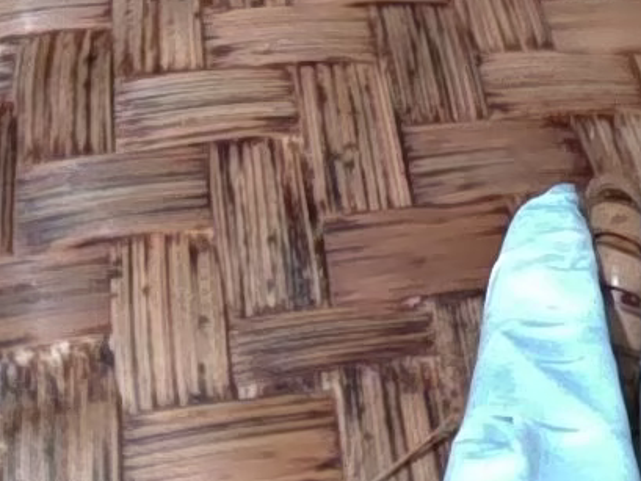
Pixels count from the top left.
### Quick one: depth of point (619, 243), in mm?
136mm

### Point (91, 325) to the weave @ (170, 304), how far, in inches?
0.4in

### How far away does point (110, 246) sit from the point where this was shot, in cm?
14.8cm

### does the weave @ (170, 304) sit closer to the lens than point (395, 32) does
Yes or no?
yes

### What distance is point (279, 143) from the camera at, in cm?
15.4cm

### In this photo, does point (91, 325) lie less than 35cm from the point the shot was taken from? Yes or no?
yes

